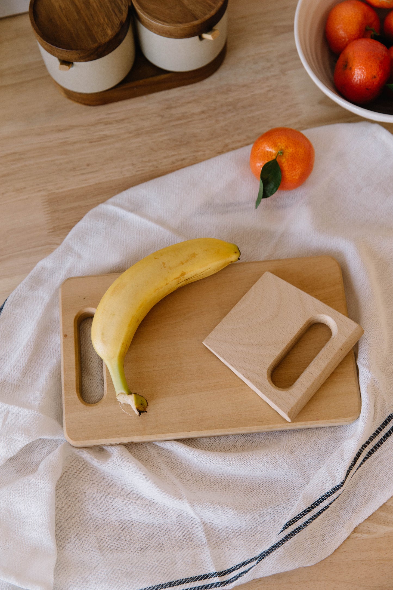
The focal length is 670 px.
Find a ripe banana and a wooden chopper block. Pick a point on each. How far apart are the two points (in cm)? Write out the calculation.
Ripe banana: at (146, 296), depth ≈ 63.2 cm
Wooden chopper block: at (194, 367), depth ≈ 63.7 cm
Difference in the image plane ≈ 8.1 cm
Depth difference = 63.7 − 63.2 = 0.5 cm
Distance = √(difference in the image plane² + depth difference²) = √(8.1² + 0.5²) = 8.1 cm
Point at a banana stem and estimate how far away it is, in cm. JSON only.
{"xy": [124, 387], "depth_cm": 60.6}
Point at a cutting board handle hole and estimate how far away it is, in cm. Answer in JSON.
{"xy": [89, 366], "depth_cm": 65.6}
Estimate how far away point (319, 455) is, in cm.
63.1
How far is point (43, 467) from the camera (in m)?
0.625
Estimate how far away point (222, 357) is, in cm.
62.7
